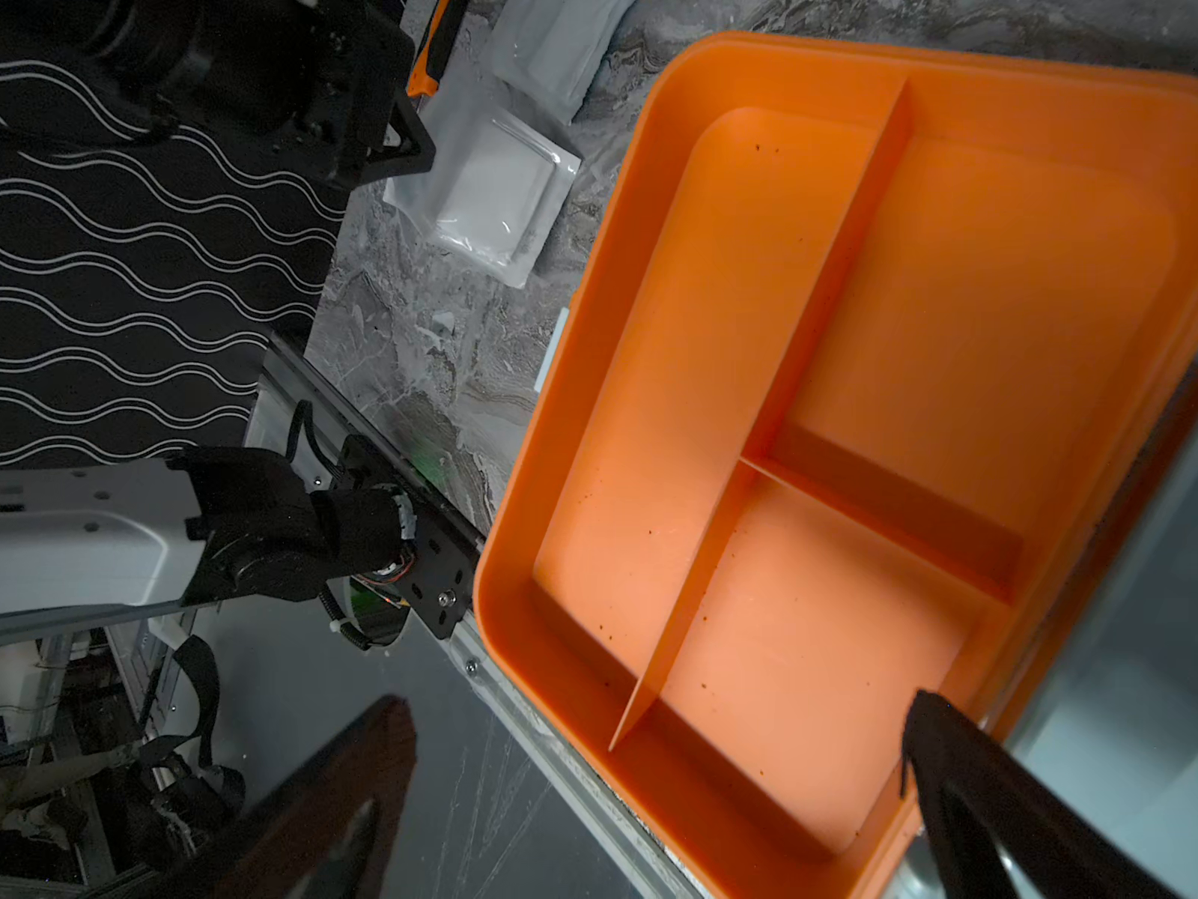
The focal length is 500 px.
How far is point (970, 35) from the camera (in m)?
0.237
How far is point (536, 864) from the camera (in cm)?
34.1
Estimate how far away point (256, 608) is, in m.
0.546
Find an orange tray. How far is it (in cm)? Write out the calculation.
Position in the image: (920, 260)
Opposite edges: (585, 272), (1079, 554)
Span in pixels = sqrt((1079 - 585)**2 + (554 - 272)**2) = 569 px
Real span ~ 16.4 cm
Distance = focal length * real span / span in pixels = 500 * 16.4 / 569 = 14.4 cm
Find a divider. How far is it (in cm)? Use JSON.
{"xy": [895, 132], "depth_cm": 14.2}
